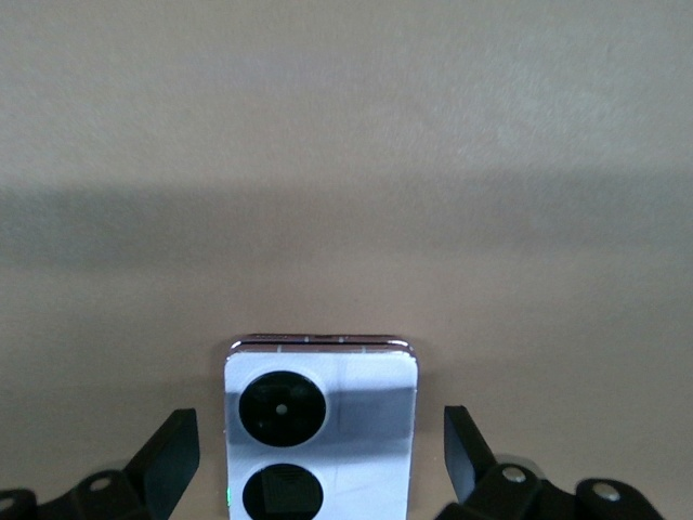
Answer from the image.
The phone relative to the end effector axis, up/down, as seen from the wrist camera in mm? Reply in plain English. Measured in the wrist cam image, the phone's vertical distance from the end effector's aim line is 8 mm up.
